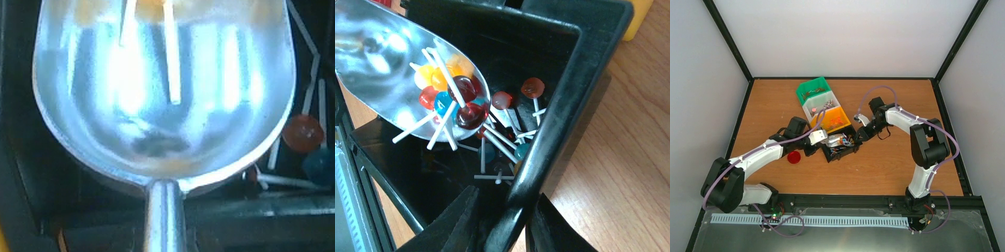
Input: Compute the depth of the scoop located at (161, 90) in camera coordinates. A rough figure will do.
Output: 11 centimetres
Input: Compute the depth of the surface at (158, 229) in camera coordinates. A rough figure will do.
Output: 8 centimetres
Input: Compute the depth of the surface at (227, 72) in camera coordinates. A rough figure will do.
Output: 11 centimetres
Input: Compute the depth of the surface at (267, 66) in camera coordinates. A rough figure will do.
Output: 11 centimetres
